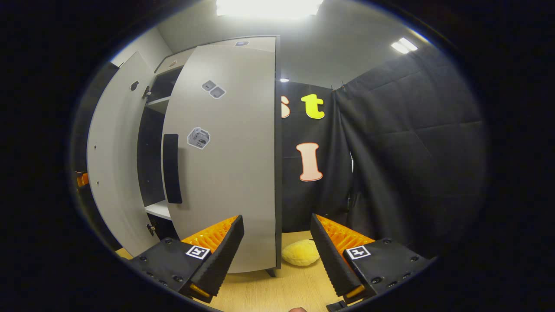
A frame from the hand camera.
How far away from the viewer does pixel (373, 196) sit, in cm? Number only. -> 70.9
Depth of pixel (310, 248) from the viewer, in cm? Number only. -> 46.5
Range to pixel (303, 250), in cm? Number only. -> 46.0
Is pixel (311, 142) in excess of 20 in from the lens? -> Yes.
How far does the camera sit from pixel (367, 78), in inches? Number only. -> 27.8
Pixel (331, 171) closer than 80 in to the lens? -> Yes.
